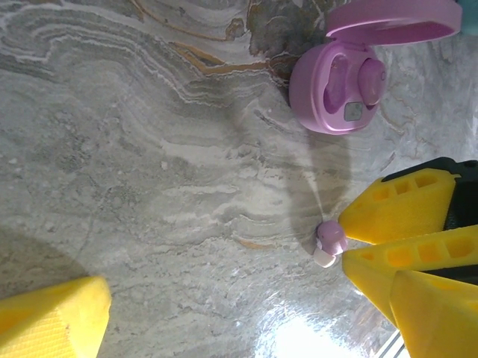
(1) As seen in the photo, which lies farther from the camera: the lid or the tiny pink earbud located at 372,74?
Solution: tiny pink earbud
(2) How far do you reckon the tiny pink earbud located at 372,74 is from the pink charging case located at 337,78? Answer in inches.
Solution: 0.8
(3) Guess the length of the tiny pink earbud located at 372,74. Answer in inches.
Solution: 0.8
